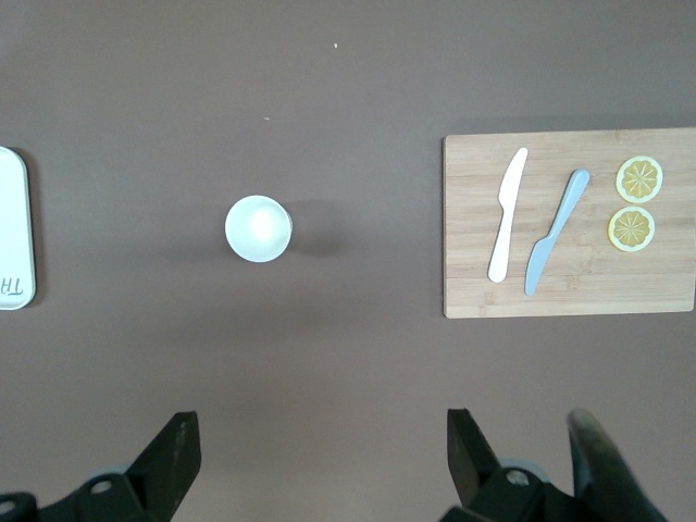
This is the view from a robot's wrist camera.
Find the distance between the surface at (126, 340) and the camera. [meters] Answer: About 0.587 meters from the camera.
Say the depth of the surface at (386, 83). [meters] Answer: I'd say 0.537 meters.
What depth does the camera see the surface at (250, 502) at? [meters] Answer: Approximately 0.612 meters.
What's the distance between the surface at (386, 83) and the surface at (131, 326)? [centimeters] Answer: Approximately 47.8 centimeters.
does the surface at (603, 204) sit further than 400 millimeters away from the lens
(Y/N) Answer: Y
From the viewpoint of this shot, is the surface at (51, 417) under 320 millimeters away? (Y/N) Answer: N
